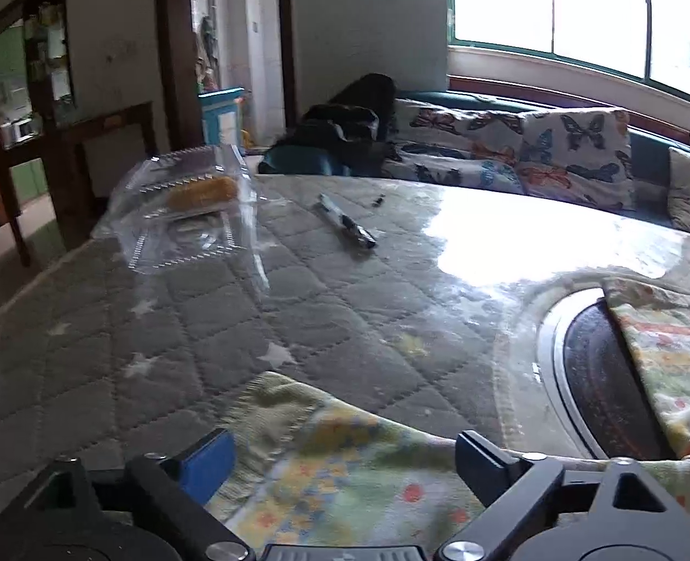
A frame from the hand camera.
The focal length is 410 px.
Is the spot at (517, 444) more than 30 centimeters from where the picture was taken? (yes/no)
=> no
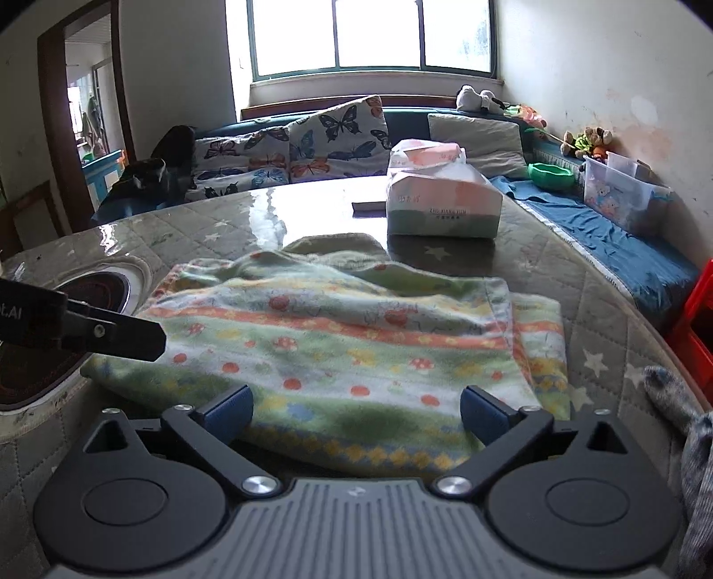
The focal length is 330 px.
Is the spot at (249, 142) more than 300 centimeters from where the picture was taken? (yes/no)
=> no
